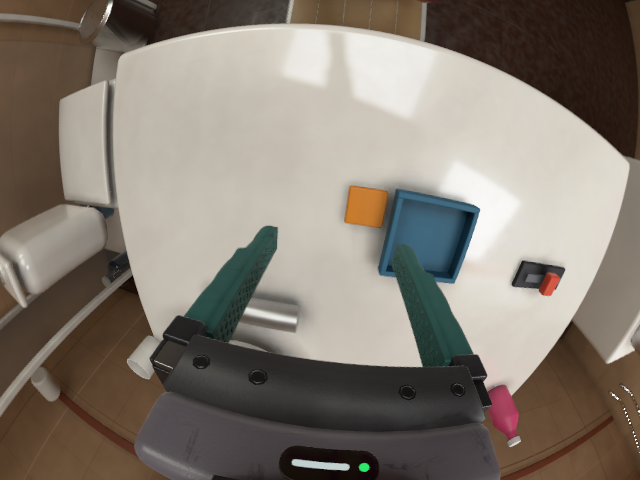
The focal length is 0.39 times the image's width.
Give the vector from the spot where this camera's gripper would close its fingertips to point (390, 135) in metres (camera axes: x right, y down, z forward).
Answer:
(0.074, -0.130, 0.105)

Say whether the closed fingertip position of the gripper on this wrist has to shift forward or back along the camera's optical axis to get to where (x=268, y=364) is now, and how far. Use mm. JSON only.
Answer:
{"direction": "back", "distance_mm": 112}

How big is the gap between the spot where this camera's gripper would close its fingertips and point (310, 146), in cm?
16.9

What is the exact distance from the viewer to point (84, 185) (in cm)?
59.5

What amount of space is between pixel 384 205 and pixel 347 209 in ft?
0.154

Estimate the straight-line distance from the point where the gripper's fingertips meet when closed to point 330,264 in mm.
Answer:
185

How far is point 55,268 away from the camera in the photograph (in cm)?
40.9

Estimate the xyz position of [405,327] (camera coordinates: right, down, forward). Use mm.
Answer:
(147, 150, 389)

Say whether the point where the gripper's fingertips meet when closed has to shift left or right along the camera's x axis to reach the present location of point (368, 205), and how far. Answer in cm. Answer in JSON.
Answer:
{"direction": "right", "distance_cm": 4.9}

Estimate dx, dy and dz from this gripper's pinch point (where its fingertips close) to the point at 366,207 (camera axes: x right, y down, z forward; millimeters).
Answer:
(47, -45, 136)

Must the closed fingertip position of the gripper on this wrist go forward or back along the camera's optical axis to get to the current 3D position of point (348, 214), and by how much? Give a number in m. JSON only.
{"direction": "forward", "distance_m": 0.142}

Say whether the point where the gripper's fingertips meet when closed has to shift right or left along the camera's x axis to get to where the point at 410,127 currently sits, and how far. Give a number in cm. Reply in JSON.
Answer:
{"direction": "right", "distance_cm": 9.9}

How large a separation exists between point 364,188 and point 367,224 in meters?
0.047

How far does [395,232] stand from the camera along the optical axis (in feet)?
0.954

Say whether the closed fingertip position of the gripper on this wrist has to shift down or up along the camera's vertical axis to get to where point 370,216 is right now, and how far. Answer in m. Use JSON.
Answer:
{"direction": "up", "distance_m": 0.034}

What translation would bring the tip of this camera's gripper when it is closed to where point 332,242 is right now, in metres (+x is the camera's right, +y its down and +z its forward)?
(0.006, -0.001, 0.168)

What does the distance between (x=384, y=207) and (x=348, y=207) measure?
0.046m

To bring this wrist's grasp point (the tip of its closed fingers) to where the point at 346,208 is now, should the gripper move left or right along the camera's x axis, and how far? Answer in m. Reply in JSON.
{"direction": "right", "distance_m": 0.022}

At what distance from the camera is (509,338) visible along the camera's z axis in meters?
0.392

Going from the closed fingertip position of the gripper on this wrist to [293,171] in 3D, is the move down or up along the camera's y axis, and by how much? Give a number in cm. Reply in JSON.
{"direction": "up", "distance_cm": 9.0}
